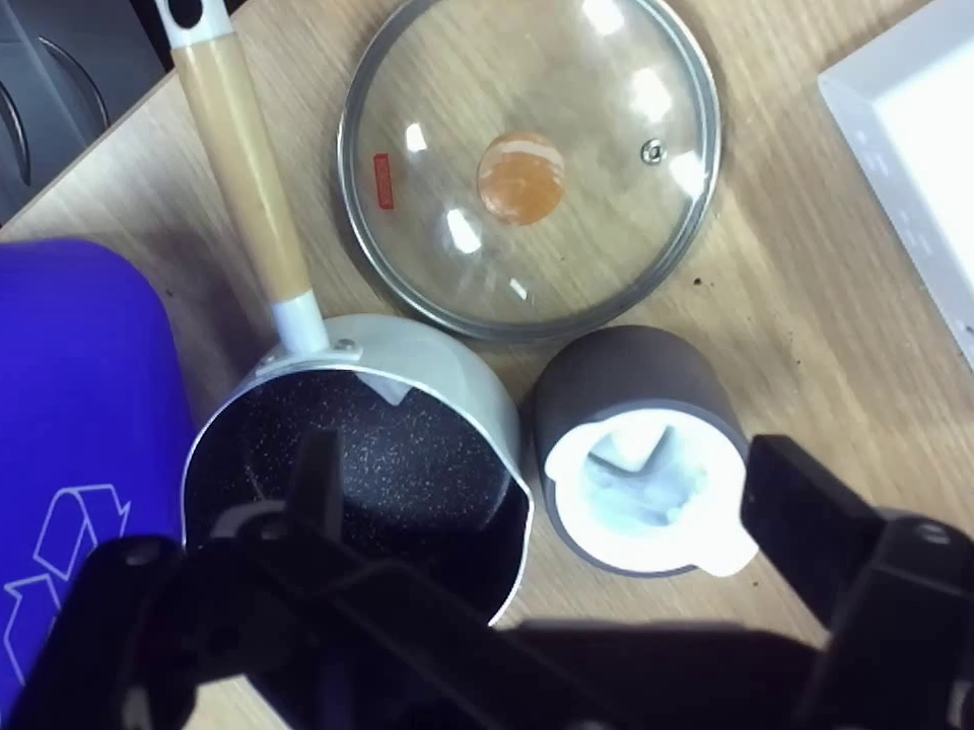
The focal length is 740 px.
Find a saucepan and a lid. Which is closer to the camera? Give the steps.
Saucepan: at (415, 525), depth ≈ 43.4 cm
Lid: at (528, 140), depth ≈ 29.5 cm
Compare the depths: 29.5 < 43.4
Closer: lid
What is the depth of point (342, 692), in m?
0.097
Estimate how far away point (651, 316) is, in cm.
37.4
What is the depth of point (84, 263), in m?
0.366
